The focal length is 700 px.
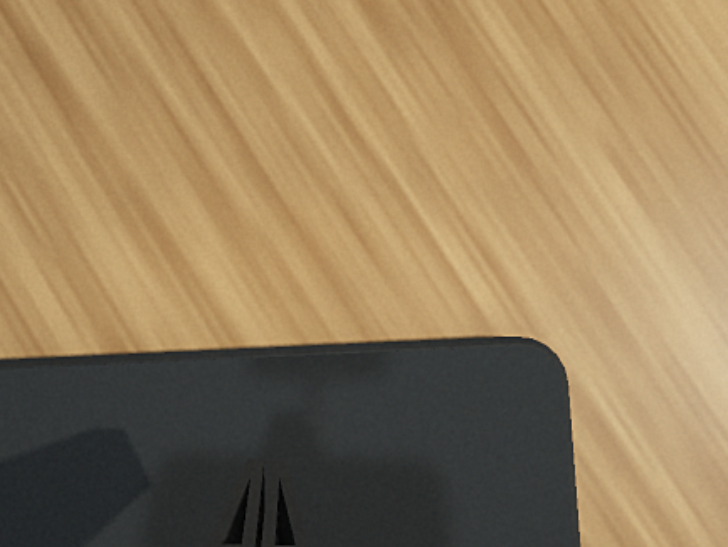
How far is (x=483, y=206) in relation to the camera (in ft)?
0.533

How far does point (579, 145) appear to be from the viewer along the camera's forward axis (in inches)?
6.51

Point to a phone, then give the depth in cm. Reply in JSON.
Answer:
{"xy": [175, 448], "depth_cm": 14.5}

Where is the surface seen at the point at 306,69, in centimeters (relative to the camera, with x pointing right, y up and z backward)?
(-1.3, 4.8, -16.3)

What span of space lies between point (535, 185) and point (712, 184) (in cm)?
4.0

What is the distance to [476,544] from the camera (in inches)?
5.82

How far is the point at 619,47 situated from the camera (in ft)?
0.551

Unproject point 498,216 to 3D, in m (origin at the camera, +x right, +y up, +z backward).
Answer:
(0.031, 0.013, -0.163)

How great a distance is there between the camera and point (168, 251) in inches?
6.17

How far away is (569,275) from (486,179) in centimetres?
2.9

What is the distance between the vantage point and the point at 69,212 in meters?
0.156

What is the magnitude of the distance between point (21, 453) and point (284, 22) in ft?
0.371

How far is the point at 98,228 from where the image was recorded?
15.6cm

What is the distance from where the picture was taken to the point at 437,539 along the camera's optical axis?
0.147 metres

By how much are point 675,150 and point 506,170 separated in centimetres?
3.9
